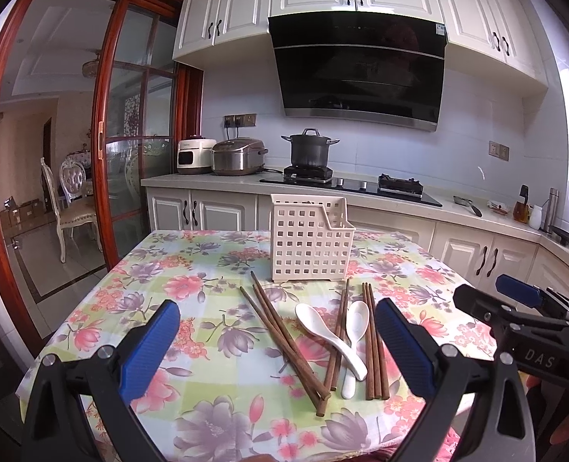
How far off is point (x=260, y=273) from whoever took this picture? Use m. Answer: 0.461 m
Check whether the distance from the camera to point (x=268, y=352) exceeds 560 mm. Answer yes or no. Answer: no
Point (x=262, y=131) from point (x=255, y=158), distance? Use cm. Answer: 31.2 cm
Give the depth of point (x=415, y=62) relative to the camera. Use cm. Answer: 83.1 cm
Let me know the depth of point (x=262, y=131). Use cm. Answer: 151.2 cm
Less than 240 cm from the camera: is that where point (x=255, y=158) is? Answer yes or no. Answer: yes
